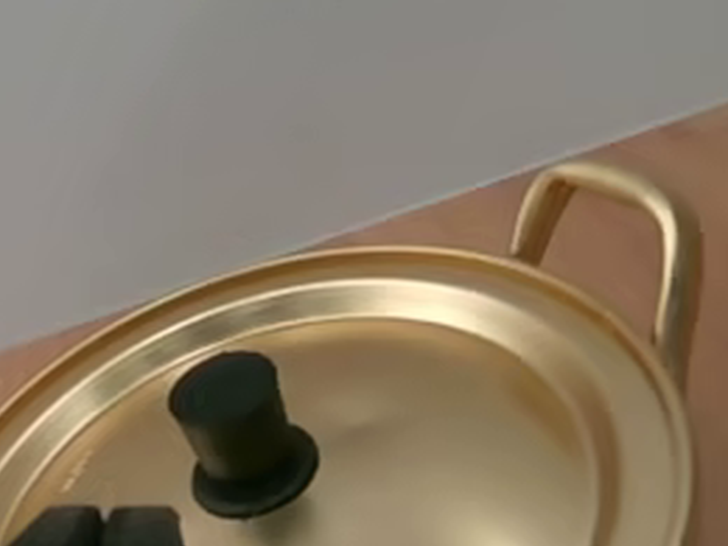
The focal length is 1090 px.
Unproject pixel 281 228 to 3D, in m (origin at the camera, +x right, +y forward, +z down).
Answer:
(-0.033, 0.424, -0.017)

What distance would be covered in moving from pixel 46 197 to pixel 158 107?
5.4 centimetres

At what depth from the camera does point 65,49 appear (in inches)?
14.68

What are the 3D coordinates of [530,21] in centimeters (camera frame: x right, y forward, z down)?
(6.0, 41.0, -9.3)

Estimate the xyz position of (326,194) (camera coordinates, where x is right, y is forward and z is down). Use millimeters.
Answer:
(-15, 422, -30)

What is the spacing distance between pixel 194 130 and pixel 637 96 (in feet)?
0.561

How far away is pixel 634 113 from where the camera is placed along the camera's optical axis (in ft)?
1.434

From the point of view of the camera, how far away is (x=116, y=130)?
15.39 inches

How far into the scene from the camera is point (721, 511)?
0.955 feet

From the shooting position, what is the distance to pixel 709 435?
31.4 cm

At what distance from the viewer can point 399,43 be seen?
1.318ft

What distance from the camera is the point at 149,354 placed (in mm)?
269

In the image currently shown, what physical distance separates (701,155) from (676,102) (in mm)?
24

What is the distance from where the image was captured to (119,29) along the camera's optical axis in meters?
0.374

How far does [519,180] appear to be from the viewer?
43.7cm

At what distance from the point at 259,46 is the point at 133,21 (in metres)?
0.046
